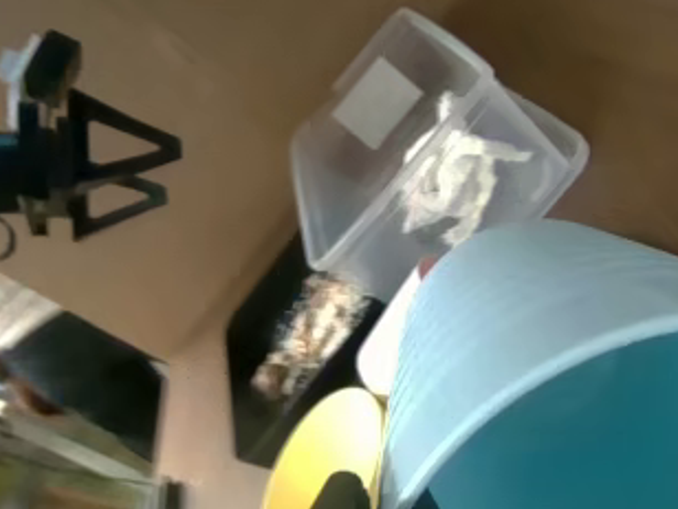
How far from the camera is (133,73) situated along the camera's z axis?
0.914 meters

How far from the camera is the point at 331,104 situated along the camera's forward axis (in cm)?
75.9

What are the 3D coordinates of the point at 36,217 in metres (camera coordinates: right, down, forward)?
(-0.203, -0.025, 0.491)

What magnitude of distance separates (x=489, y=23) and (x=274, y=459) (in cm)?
53.2

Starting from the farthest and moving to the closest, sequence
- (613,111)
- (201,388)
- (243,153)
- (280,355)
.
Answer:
(243,153) → (201,388) → (280,355) → (613,111)

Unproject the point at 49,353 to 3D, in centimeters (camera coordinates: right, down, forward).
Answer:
(-49.9, 17.1, 126.1)

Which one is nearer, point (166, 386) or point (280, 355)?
point (280, 355)

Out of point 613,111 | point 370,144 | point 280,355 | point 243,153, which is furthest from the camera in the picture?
point 243,153

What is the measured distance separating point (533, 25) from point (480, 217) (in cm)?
27.7

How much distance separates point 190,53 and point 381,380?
2.003 feet

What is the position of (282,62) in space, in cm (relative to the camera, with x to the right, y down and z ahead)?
(-7.2, -25.2, 94.1)

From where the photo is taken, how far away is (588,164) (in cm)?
49.9

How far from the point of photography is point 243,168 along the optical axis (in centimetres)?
99.1

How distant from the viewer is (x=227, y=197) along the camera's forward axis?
100.5 centimetres

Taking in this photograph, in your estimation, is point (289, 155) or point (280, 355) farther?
point (289, 155)

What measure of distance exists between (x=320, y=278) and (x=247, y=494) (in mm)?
237

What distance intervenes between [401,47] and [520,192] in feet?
0.936

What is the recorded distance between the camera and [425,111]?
0.777 meters

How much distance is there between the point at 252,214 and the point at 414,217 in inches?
19.09

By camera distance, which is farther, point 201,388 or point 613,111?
point 201,388

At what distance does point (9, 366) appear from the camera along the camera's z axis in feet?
4.136

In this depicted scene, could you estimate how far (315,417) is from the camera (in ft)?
1.643

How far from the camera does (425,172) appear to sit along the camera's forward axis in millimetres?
532
